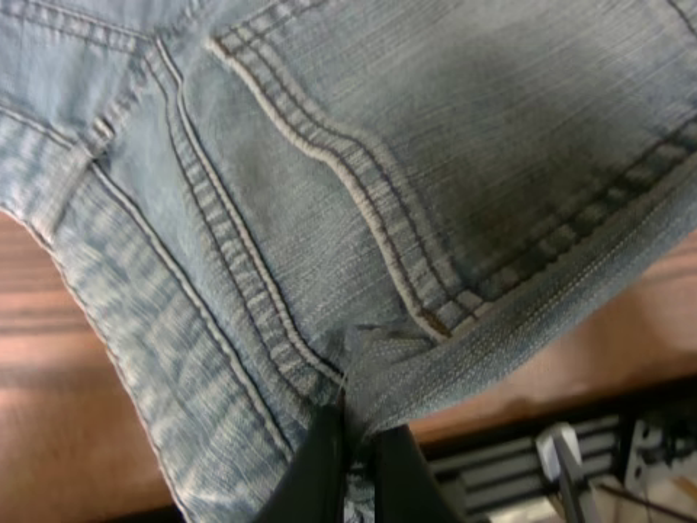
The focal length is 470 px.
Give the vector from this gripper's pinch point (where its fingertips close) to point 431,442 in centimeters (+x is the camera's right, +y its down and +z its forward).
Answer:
(5.1, 8.2, 20.4)

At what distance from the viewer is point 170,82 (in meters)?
0.207

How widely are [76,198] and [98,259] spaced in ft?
0.094

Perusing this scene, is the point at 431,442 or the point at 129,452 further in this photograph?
the point at 431,442

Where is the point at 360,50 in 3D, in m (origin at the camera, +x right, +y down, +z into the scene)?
(0.005, -0.090, 0.201)

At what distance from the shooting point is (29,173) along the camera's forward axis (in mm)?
204

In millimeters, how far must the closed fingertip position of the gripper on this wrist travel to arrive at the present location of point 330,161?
133

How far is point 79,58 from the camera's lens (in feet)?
0.650

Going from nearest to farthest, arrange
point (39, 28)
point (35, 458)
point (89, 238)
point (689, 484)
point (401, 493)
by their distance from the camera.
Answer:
1. point (401, 493)
2. point (39, 28)
3. point (89, 238)
4. point (35, 458)
5. point (689, 484)

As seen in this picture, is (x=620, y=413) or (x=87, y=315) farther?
(x=620, y=413)

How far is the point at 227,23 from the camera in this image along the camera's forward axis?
0.202 metres

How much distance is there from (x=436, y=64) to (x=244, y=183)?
0.097 metres

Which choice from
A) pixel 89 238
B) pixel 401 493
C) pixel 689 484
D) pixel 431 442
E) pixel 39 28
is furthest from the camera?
pixel 689 484

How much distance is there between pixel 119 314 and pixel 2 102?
10.0 cm

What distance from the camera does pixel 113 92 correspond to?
20.6cm

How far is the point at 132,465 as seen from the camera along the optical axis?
25.7cm

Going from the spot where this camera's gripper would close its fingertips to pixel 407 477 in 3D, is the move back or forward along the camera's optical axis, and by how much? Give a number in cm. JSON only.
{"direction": "back", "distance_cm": 3.1}

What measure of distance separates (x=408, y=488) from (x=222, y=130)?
18.1 centimetres

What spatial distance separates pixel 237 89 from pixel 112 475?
0.212 metres

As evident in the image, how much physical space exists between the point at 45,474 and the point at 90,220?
0.453ft

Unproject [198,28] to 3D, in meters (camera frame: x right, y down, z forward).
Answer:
(-0.064, -0.100, 0.203)

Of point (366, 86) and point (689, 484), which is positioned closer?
point (366, 86)

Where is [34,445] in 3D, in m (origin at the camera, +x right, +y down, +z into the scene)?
(-0.158, 0.092, 0.240)

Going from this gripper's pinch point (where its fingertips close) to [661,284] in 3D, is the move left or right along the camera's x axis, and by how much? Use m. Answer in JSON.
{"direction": "right", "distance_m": 0.209}

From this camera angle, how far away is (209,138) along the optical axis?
20.8 centimetres

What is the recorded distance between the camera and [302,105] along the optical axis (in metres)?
0.204

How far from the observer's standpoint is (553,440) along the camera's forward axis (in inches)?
11.77
